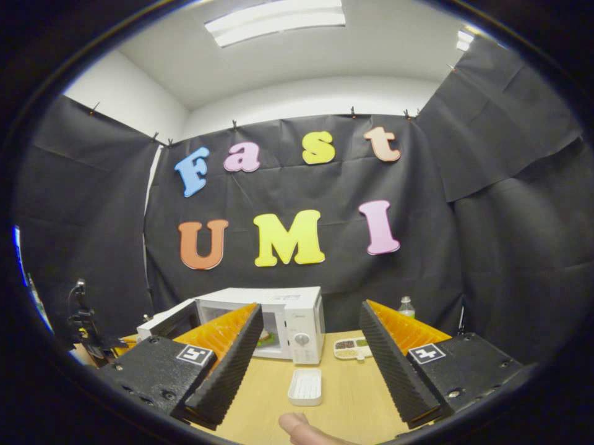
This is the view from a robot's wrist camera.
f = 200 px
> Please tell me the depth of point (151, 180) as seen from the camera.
1041 mm
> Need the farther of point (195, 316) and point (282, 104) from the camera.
Point (282, 104)
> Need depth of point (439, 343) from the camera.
61 mm
